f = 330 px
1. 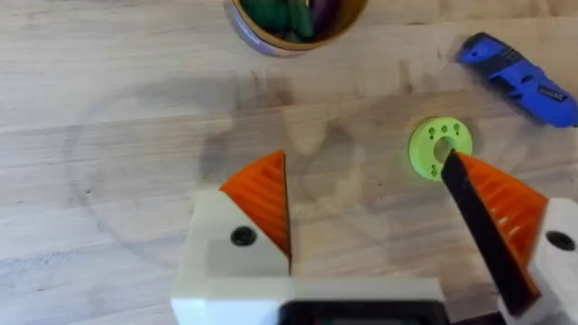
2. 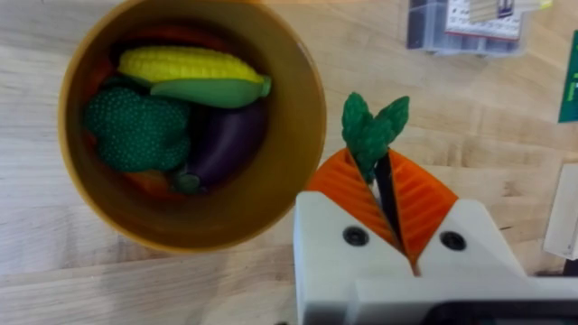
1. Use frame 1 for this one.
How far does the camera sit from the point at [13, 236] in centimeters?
28.8 centimetres.
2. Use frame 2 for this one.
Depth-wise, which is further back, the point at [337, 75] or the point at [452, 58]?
That's the point at [452, 58].
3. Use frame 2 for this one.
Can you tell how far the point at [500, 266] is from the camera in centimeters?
It's about 10.0 centimetres away.
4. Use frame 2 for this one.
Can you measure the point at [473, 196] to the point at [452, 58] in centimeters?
Looks like 21.3 centimetres.
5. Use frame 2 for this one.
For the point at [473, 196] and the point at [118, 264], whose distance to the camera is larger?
The point at [473, 196] is further away.
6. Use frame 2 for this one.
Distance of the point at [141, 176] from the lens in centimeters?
Close to 24.2 centimetres.
